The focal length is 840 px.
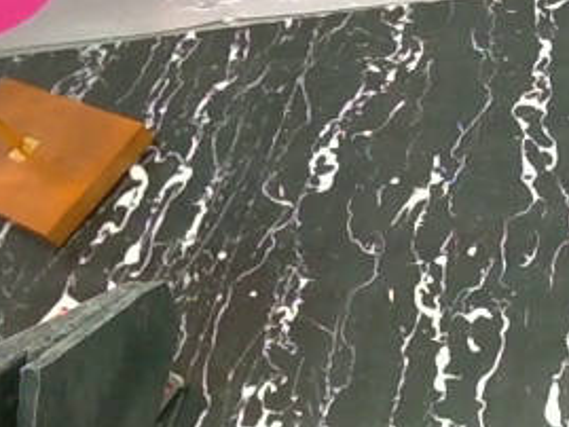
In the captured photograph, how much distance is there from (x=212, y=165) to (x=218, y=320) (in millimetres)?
149

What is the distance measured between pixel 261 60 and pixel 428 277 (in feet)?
0.972

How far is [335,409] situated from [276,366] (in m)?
0.055

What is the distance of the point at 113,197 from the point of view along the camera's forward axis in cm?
70.9

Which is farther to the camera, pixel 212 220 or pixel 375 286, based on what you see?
pixel 212 220

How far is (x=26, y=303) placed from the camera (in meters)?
0.676

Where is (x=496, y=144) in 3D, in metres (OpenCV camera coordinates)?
(0.147, -0.048, 0.568)

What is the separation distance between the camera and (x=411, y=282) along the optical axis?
53.1 cm

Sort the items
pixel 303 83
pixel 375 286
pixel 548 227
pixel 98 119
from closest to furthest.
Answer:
pixel 548 227 < pixel 375 286 < pixel 303 83 < pixel 98 119

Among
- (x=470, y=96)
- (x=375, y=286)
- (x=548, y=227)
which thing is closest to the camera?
(x=548, y=227)

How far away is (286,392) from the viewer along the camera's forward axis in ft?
1.717

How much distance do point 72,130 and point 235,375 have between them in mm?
309

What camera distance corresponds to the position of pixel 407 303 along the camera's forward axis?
1.711ft

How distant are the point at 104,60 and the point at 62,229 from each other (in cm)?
22.1

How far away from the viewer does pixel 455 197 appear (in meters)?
0.555

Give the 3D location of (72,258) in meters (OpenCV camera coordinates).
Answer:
(-0.160, 0.035, 0.685)

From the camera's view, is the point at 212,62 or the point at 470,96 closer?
the point at 470,96

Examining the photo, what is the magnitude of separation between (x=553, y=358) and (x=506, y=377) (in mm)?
29

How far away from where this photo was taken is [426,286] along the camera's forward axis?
523 mm

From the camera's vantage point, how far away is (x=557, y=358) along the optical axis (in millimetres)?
454

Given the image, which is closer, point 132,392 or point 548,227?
point 132,392

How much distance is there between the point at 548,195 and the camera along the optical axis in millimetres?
522

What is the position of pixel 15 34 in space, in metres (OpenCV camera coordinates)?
(-0.273, -0.186, 0.924)
